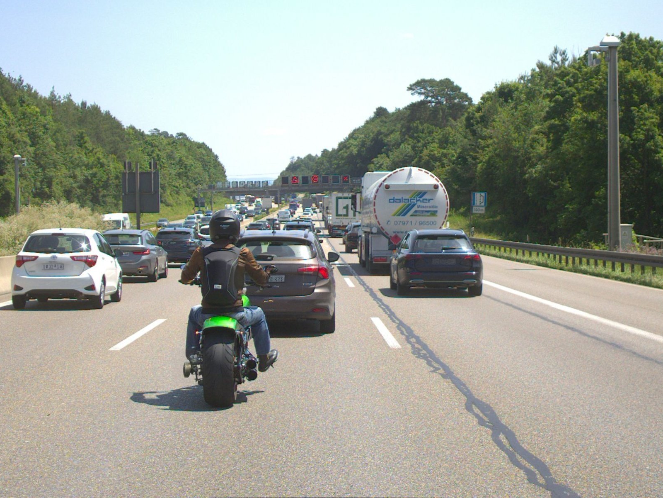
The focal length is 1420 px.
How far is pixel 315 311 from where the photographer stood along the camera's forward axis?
1932 cm

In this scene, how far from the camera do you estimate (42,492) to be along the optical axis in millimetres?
8113

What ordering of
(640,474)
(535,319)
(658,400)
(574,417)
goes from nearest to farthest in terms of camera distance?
(640,474) → (574,417) → (658,400) → (535,319)

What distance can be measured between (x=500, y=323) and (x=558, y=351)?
4.92 metres

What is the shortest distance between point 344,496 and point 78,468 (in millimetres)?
1843

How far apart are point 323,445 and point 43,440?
6.56 ft

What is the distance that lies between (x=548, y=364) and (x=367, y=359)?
211 centimetres

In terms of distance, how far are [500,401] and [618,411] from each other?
1150 millimetres

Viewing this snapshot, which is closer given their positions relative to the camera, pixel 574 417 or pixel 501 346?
pixel 574 417

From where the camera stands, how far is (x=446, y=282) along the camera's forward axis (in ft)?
100

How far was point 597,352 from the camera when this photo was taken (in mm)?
17279

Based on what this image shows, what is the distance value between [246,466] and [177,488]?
81 cm

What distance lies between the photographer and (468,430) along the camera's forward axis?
10741 millimetres

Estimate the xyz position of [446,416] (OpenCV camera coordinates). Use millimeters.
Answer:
(931, 1340, 11491)

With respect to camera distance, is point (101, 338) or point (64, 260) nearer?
point (101, 338)

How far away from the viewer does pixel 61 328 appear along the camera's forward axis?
2099cm

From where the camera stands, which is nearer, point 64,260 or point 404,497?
point 404,497

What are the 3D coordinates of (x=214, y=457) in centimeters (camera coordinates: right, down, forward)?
(-77, 137, 937)

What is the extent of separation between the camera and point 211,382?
11.4 meters

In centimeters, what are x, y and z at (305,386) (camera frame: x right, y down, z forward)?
(-25, 131, 1358)

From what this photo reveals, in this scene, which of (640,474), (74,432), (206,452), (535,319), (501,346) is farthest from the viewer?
(535,319)

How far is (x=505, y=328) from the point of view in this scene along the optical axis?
71.0 ft

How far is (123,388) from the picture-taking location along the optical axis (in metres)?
13.4
